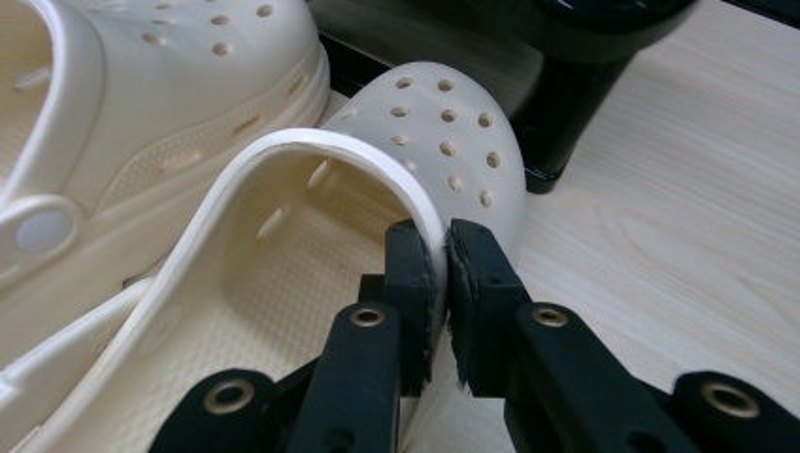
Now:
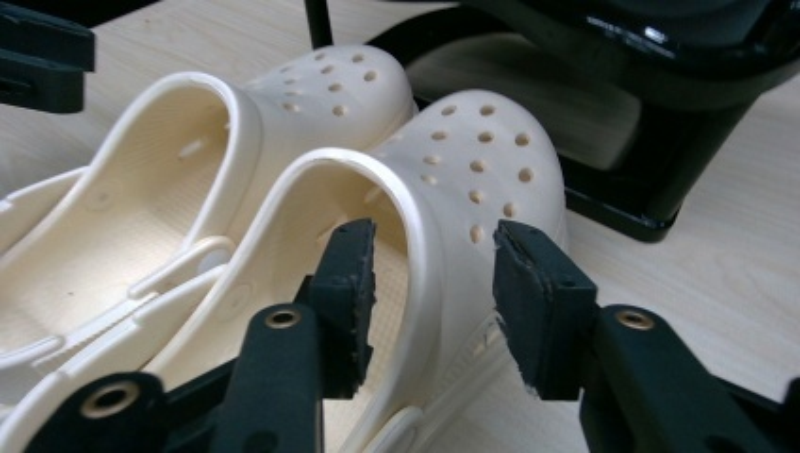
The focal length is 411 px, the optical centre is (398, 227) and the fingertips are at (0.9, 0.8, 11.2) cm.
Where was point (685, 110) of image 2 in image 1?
[573, 61]
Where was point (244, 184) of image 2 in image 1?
[84, 130]
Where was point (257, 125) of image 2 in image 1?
[98, 55]
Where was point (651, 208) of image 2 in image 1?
[544, 160]
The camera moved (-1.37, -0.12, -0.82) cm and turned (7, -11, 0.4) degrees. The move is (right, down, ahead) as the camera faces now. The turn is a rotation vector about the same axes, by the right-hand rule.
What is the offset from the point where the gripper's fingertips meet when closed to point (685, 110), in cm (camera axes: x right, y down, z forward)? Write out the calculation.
Same point in image 1: (573, 61)
Lens distortion: small
Corrected for the turn = (573, 61) rotated by (-7, 11, -0.4) degrees = (664, 101)
Shift in x = 664 - 685 = -21 px
Pixels from centre = 664 - 398 = 266 px
Depth = (focal length × move right - pixels from centre × move ahead) / shift = (411 × (-1.37) - 266 × (-0.82)) / (-21) = (-563.07 - (-218.12)) / (-21) = -344.95 / (-21) = 16.4 cm
Right of the camera ≈ 11.6 cm
Down from the camera ≈ -4.7 cm
From the fingertips = (right, down, depth) - fingertips = (11.6, -4.7, 16.4) - (0.9, 0.8, 11.2) = (10.7, -5.5, 5.2) cm
Would the fingertips close on that exact spot? no
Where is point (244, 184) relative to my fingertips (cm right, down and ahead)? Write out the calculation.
Same point in image 1: (84, 130)
Lens distortion: small
Corrected for the turn = (84, 130) rotated by (-7, 11, -0.4) degrees = (198, 191)
Shift in x = 198 - 244 = -46 px
Pixels from centre = 198 - 398 = -200 px
Depth = (focal length × move right - pixels from centre × move ahead) / shift = (411 × (-1.37) - (-200) × (-0.82)) / (-46) = (-563.07 - 164) / (-46) = -727.07 / (-46) = 15.8 cm
Right of the camera = (x - centre x) × depth / focal length = (244 - 398) × 15.8 / 411 = -5.9 cm
Down from the camera = (y - centre y) × depth / focal length = (184 - 227) × 15.8 / 411 = -1.7 cm
From the fingertips = (right, down, depth) - fingertips = (-5.9, -1.7, 15.8) - (0.9, 0.8, 11.2) = (-6.8, -2.5, 4.6) cm
Would the fingertips close on that exact spot? no
